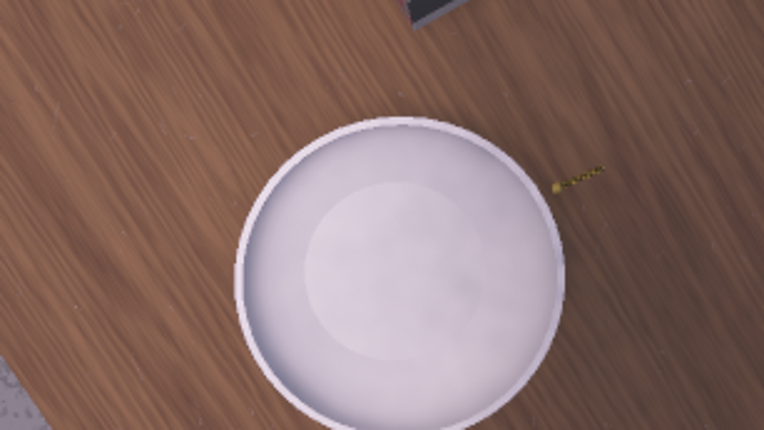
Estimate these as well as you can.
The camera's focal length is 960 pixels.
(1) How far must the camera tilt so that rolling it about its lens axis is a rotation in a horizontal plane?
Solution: Roughly 4 degrees.
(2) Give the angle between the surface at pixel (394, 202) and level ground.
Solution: Roughly 0 degrees.
